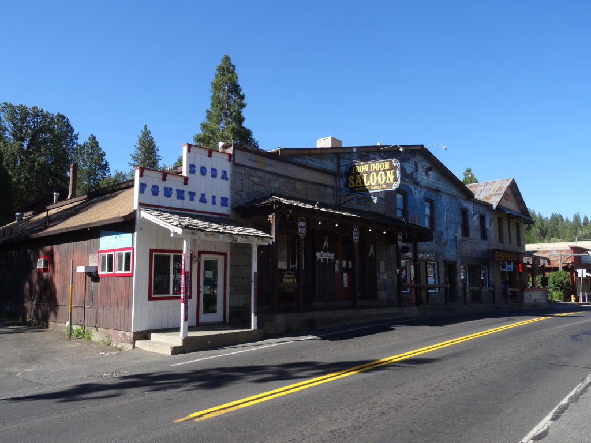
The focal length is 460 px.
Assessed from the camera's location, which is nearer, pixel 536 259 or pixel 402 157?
pixel 402 157

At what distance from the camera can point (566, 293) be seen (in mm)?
40531

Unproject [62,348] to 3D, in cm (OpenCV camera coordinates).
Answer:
(-607, 329, 1204)

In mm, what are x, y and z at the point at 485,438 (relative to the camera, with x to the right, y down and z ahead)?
(2037, 2322, 4961)

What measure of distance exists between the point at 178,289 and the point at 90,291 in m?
2.77

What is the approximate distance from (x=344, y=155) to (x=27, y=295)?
13594 millimetres

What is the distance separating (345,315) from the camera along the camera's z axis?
16.0m

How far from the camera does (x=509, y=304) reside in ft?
95.6

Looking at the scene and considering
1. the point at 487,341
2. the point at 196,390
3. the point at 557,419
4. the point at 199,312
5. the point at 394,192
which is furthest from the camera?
the point at 394,192

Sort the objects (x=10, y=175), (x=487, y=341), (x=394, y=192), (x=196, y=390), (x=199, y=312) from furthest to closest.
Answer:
(x=10, y=175)
(x=394, y=192)
(x=199, y=312)
(x=487, y=341)
(x=196, y=390)

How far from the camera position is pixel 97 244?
1345cm

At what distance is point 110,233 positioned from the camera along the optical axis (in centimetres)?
1294

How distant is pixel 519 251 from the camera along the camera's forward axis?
3475cm

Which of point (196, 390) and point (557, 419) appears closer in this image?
point (557, 419)

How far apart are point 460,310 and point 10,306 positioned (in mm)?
20072

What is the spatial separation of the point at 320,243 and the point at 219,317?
564 cm

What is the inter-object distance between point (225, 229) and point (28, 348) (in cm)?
592

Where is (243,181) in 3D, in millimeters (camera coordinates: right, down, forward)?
(-1730, -1343, 15508)

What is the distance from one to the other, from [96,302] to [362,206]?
39.2ft

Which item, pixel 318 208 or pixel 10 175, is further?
pixel 10 175

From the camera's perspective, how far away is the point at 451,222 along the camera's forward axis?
89.2 ft

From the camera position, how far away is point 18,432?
538 cm

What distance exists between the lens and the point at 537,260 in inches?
1310
